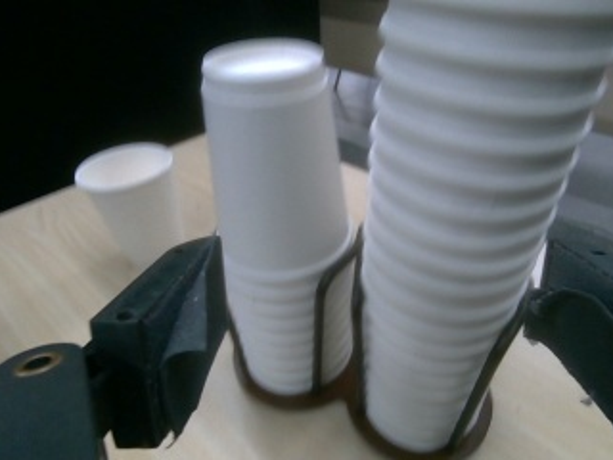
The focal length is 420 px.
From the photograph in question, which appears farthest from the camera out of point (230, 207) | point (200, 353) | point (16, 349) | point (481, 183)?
point (16, 349)

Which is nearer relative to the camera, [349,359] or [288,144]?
[288,144]

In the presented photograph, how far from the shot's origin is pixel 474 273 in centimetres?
17.1

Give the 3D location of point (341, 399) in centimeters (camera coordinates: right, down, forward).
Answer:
(2.7, 12.9, 31.4)

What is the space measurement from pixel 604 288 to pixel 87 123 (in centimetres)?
109.1

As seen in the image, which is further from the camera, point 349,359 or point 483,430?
point 349,359

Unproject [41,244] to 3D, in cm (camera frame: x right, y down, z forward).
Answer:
(-30.8, 1.7, 51.2)

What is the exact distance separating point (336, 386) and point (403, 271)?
0.534ft

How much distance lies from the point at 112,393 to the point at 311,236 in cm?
16.9

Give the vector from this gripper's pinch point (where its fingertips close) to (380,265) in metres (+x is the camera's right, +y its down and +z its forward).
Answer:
(0.017, 0.010, 0.086)

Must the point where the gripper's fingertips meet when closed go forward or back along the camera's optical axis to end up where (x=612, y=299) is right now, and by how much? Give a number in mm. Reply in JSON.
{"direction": "back", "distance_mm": 41}

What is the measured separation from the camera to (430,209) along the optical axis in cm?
16.2

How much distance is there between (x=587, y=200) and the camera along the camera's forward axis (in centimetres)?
130.4

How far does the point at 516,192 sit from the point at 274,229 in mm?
123

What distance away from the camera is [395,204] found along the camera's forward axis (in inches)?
6.89

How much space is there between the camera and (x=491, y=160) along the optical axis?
0.142 meters

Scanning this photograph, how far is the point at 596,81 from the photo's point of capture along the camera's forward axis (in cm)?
12.8

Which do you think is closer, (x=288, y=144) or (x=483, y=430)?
(x=288, y=144)

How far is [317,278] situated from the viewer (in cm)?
24.6

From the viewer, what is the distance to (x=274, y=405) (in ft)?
1.014

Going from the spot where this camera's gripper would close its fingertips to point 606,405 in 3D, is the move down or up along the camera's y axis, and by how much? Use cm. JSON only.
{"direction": "down", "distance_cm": 2.5}

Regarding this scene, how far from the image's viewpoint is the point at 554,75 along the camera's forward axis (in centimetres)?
12.2

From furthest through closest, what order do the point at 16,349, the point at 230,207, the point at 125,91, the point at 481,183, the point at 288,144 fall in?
1. the point at 125,91
2. the point at 16,349
3. the point at 230,207
4. the point at 288,144
5. the point at 481,183

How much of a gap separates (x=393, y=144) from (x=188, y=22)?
1.092m

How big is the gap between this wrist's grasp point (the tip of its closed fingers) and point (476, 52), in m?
0.072

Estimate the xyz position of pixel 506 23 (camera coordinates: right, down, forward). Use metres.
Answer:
(0.059, -0.061, 0.118)

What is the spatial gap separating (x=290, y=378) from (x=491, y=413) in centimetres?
14.5
